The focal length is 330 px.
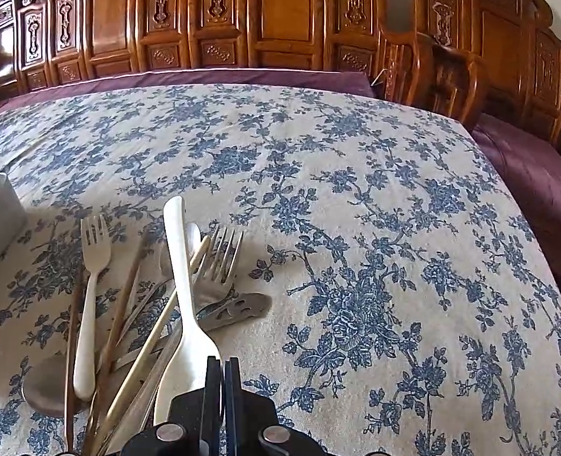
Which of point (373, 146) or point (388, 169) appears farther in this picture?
point (373, 146)

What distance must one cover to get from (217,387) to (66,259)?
207 mm

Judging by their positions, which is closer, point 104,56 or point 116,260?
point 116,260

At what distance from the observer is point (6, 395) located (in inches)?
5.35

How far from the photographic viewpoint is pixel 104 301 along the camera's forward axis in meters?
0.202

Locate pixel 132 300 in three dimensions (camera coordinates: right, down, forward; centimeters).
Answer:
(-10.0, 4.8, 20.4)

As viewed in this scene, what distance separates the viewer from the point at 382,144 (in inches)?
15.97

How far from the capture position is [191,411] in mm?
80

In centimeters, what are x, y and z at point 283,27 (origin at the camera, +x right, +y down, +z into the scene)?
(4.5, -72.0, 102.5)

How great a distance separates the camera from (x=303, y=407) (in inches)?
6.24

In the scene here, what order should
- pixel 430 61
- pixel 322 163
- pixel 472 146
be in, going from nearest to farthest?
pixel 322 163 < pixel 472 146 < pixel 430 61

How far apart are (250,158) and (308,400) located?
10.11 inches

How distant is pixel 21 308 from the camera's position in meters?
0.188

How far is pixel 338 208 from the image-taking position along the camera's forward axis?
0.293 meters

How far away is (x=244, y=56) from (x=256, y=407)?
122.3cm

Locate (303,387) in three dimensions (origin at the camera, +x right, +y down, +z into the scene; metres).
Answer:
(0.015, 0.087, 0.168)

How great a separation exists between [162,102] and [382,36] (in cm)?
82.1

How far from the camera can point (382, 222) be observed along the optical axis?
0.927 feet

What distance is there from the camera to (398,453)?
0.460 feet

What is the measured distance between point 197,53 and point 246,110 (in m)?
0.851

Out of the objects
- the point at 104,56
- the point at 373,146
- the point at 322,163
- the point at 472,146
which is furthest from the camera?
the point at 104,56

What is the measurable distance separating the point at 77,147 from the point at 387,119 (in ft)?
1.478
